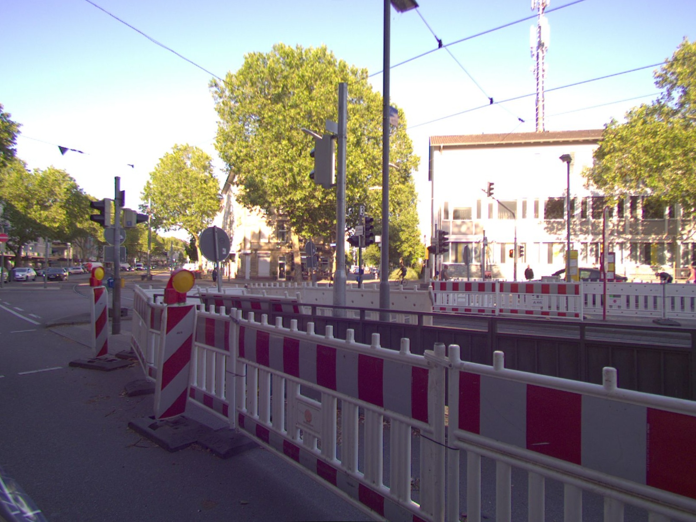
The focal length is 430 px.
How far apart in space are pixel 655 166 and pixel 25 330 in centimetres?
3057

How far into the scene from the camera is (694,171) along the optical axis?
2548cm

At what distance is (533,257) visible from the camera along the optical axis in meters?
37.3

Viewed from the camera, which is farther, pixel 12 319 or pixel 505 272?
pixel 505 272

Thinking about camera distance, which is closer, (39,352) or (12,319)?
(39,352)

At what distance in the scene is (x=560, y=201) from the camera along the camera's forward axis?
40.6m

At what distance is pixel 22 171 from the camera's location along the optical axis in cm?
6542

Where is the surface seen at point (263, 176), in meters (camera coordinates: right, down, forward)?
(-7.57, -7.34, 38.73)

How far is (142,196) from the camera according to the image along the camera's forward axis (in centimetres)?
6357

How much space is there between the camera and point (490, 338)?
9564 mm

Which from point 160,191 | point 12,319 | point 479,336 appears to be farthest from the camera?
point 160,191

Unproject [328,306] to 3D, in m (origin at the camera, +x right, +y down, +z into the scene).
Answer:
(-0.26, 0.59, 5.79)

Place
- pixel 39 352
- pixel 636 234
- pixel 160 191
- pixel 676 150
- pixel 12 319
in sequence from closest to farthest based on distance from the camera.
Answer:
pixel 39 352 → pixel 12 319 → pixel 676 150 → pixel 636 234 → pixel 160 191

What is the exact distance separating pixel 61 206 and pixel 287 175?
5327 cm

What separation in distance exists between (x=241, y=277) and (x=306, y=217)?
781 inches

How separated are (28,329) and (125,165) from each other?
908 cm

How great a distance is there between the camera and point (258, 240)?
2114 inches

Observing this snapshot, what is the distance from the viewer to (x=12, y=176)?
6400 centimetres

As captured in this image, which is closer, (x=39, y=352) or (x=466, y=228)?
(x=39, y=352)

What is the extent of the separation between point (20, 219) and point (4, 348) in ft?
217

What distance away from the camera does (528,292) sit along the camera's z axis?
11742 millimetres

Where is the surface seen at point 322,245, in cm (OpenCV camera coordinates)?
(-333, -191, 5689)

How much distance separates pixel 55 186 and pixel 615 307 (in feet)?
246
